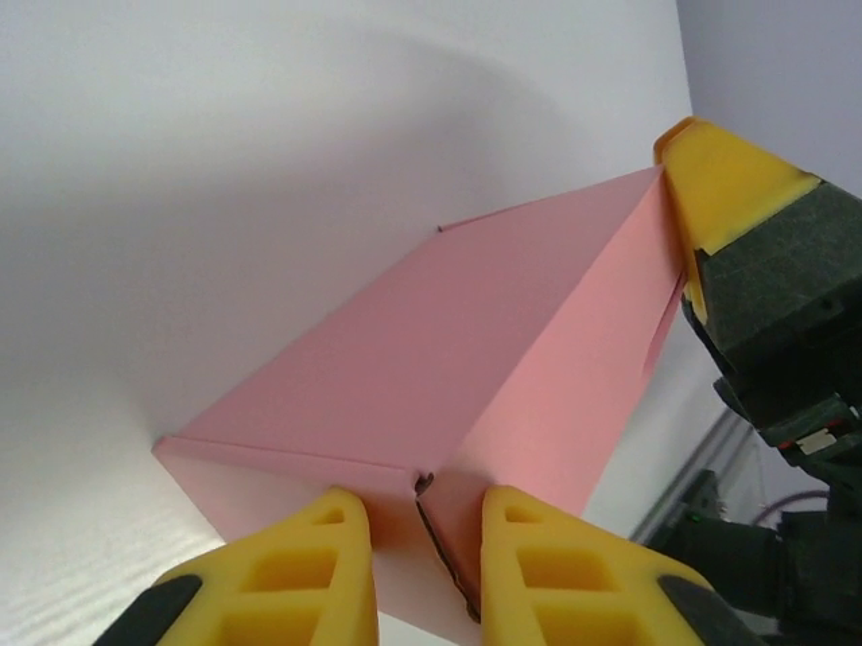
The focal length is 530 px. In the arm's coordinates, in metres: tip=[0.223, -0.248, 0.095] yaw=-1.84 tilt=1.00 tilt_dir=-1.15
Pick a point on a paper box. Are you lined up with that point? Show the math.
Paper box: pixel (458, 350)
Where the gripper would land, going straight down: (209, 467)
Offset right in the image ≈ 0.016 m
Offset up in the image ≈ 0.030 m
Image right, in the arm's axes = (cos(yaw), sin(yaw)) = (cos(-1.84), sin(-1.84)) = (-0.266, -0.964)
Image up, in the arm's axes = (-sin(yaw), cos(yaw)) = (0.964, -0.266)
Move = offset right × image right + offset up × image up = 0.016 × (-0.266, -0.964) + 0.030 × (0.964, -0.266) = (0.025, -0.023) m
Goal = tip + move = (0.223, -0.248) + (0.025, -0.023) = (0.248, -0.271) m
Distance to move = √(0.025² + (-0.023)²) = 0.034 m
Lined up (within 0.02 m)? 0.034 ≥ 0.02, so no
